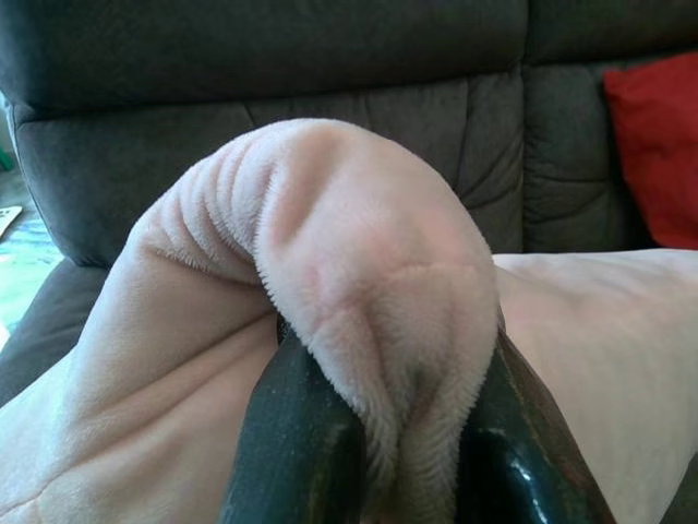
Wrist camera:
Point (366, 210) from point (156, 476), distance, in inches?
Approx. 2.5 inches
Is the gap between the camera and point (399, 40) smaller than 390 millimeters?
No
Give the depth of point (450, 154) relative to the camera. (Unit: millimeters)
Approx. 645 millimeters
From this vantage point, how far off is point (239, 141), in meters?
Approx. 0.087 meters
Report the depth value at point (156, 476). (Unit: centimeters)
Approx. 8.1 centimeters
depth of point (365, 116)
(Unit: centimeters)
Approx. 60.4 centimeters
